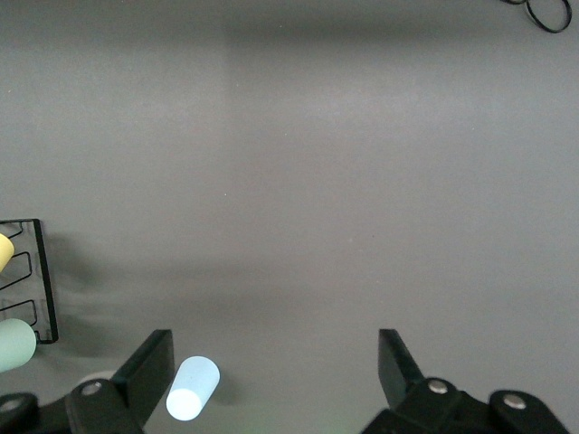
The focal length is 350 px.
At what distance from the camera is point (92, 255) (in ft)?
1.997

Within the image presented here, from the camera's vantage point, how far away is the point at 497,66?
53.4cm

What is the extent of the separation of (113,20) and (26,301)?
0.509m

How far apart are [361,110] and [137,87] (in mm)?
359

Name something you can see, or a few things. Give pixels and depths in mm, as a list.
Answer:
- blue cup (194, 388): 563 mm
- holder (41, 280): 619 mm

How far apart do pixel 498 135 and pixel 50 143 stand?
2.396ft

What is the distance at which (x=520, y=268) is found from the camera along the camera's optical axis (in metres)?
0.589

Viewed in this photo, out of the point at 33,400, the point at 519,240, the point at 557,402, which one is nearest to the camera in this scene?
the point at 33,400

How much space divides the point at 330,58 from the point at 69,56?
41.5cm

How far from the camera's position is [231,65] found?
54.7 centimetres

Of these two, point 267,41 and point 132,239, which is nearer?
point 267,41

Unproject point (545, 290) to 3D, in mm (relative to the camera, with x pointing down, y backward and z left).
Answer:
(124, -594, -435)

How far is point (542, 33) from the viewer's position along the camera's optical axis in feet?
1.720

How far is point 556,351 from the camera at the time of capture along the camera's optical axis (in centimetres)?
61.2

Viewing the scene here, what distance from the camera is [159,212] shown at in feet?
1.939

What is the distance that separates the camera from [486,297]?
0.599 meters

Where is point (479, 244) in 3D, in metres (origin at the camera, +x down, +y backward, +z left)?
(0.044, -0.584, -0.314)

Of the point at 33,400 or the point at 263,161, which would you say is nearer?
the point at 33,400
